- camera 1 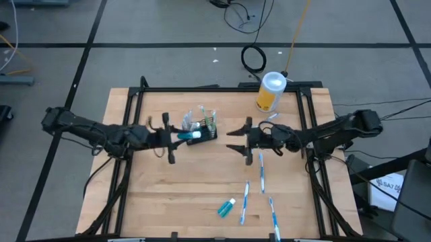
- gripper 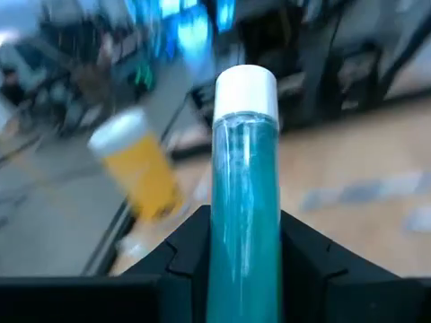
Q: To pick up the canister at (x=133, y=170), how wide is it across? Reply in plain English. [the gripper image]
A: The real-world width of the canister at (x=133, y=170) is close to 10.2 centimetres.
